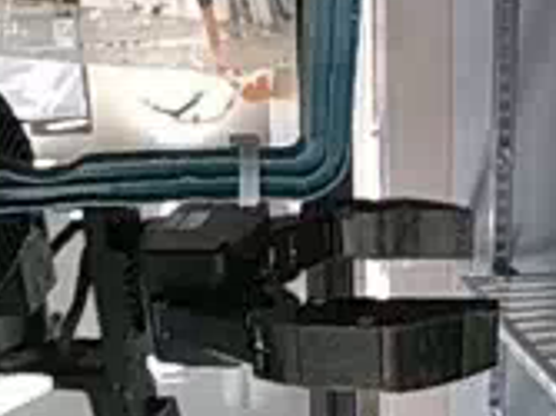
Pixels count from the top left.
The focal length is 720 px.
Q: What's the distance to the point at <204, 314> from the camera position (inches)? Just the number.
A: 11.5
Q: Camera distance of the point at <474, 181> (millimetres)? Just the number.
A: 578
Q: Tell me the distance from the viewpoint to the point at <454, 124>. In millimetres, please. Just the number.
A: 565
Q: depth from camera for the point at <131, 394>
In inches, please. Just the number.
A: 13.9
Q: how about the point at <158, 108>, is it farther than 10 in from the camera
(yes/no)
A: Yes
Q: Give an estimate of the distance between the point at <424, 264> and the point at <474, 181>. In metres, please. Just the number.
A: 0.078
